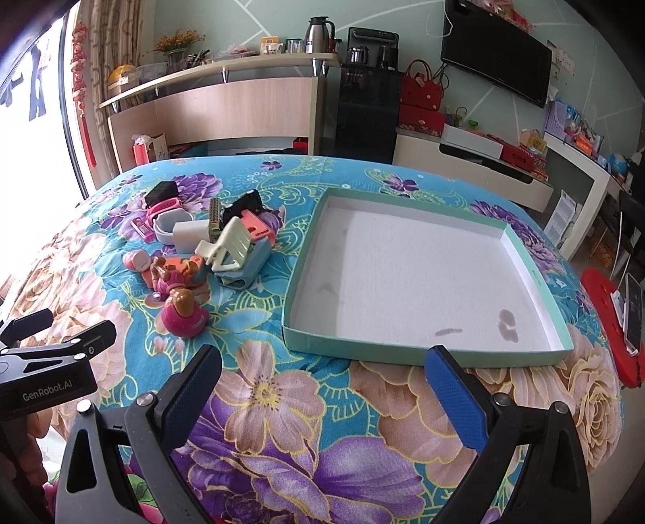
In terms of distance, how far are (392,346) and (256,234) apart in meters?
0.18

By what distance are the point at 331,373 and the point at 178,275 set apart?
0.15 meters

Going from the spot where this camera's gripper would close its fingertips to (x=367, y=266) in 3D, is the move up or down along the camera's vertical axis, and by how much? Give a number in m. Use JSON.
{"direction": "up", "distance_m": 0.048}

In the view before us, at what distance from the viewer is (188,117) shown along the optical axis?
123.7cm

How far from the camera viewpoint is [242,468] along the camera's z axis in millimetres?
118

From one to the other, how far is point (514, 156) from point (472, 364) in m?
1.79

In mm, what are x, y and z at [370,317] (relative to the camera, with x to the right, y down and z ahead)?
(43, 35, 211)

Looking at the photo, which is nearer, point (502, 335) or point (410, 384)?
point (410, 384)

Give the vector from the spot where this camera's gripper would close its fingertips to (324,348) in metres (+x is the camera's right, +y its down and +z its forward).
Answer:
(0.001, 0.015, 0.045)

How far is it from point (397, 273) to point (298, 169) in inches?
11.47

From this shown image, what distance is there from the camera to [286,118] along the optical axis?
127.4 centimetres

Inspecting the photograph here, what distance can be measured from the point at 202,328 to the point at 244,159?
0.41m

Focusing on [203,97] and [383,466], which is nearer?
[383,466]

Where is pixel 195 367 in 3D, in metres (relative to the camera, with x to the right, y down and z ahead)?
(-0.051, 0.036, 0.086)

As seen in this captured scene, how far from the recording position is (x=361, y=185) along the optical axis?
0.40 meters

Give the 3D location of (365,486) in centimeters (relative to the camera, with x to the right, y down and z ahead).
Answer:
(2.8, 13.3, 11.4)

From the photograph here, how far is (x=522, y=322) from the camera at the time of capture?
20.5cm

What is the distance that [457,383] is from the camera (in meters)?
0.08

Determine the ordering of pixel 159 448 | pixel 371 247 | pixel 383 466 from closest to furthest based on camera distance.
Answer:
pixel 159 448 → pixel 383 466 → pixel 371 247

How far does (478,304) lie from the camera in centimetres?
22.3

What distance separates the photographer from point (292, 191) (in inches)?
14.74

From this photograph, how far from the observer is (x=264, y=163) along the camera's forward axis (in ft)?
1.46

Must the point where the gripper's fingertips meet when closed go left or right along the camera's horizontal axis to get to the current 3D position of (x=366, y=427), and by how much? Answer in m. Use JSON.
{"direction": "right", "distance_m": 0.029}

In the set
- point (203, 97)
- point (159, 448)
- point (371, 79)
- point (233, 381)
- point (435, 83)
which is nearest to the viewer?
point (159, 448)

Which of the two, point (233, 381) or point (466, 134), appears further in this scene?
point (466, 134)

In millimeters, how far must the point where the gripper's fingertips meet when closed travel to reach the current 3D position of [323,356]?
62

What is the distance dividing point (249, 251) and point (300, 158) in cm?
31.2
